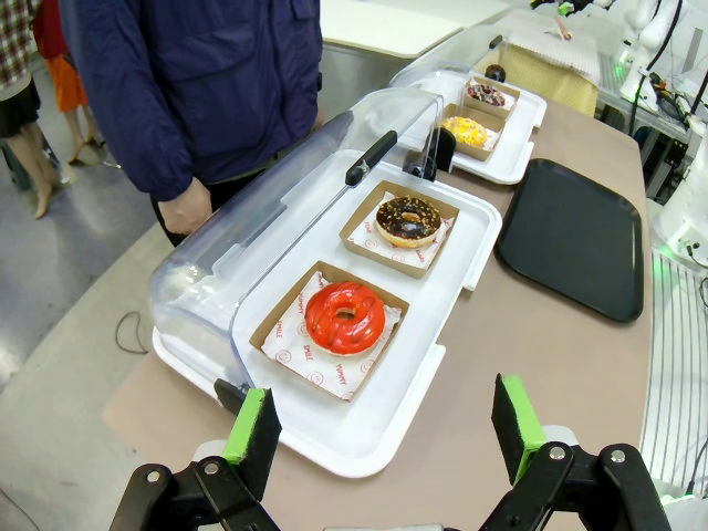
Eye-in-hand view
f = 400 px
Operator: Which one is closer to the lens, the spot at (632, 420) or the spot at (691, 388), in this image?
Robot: spot at (632, 420)
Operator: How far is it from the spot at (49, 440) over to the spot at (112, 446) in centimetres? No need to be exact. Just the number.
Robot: 30
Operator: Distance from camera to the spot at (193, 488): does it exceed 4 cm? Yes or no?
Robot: Yes.
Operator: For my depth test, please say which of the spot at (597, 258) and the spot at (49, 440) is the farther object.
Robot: spot at (49, 440)
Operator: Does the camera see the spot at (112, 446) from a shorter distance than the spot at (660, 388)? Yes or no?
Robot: No.
